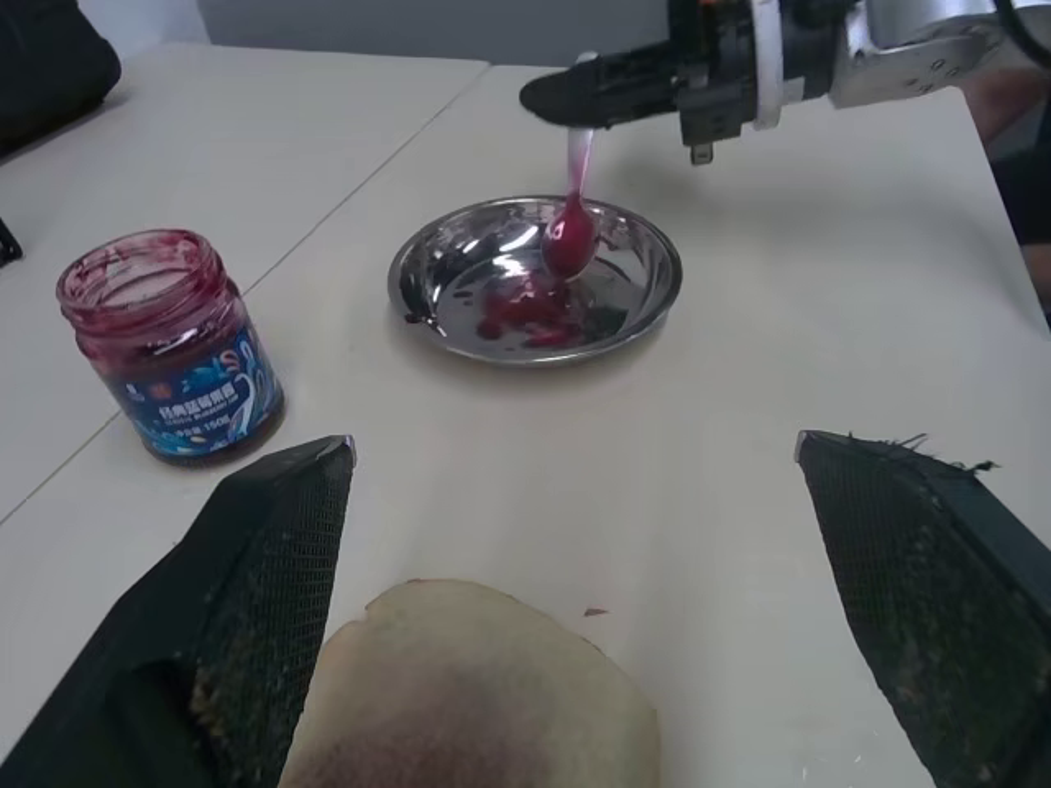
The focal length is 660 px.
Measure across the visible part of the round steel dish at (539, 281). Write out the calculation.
Actual span ≈ 13.5 cm
Edges: (388, 281), (680, 281)
Span in pixels = 680 − 388 = 292 px
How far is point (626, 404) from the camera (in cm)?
27.3
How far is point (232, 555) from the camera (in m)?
0.064
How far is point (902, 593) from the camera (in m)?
0.075
